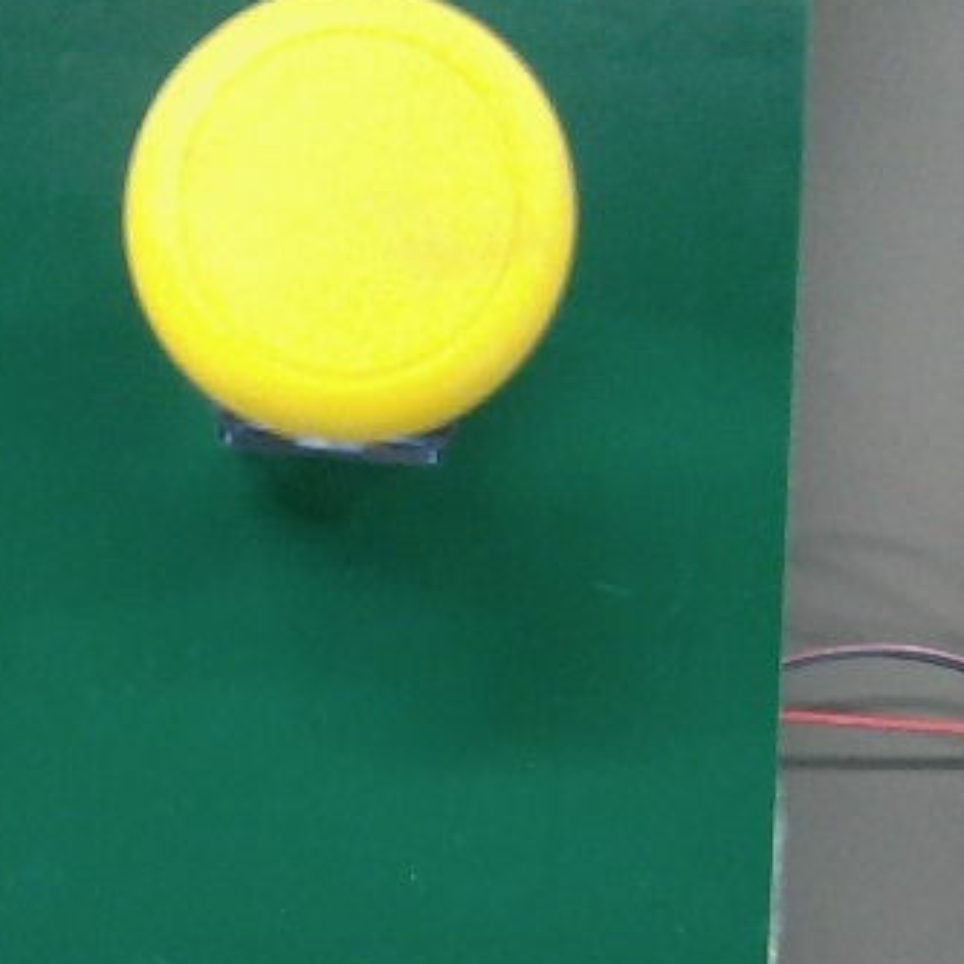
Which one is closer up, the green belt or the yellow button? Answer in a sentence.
Measured from the camera, the closer of the green belt and the yellow button is the yellow button.
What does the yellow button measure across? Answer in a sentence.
The span of the yellow button from edge to edge is 44 mm.
